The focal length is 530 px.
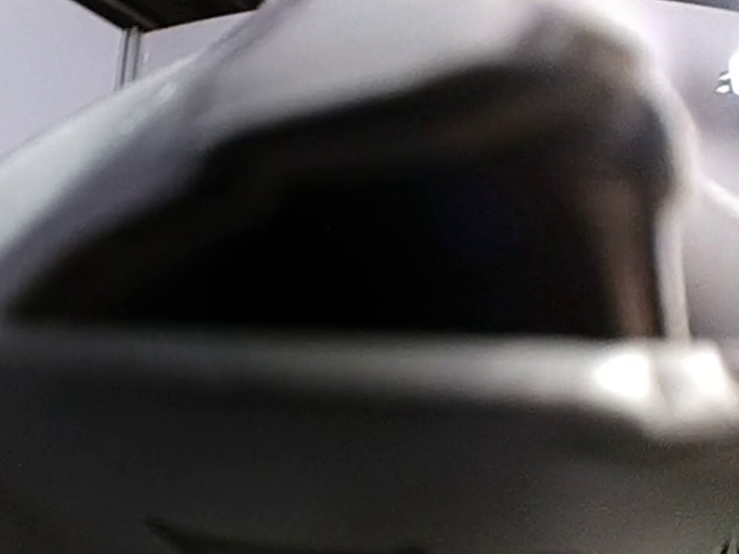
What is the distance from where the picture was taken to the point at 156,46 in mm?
830

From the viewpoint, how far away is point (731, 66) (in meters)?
0.608

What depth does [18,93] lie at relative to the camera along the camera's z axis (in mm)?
618

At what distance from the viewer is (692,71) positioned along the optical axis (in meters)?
0.644

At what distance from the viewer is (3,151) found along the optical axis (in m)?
0.601

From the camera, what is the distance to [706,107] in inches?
25.31

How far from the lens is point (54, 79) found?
2.251ft

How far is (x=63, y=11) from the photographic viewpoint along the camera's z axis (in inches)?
27.05
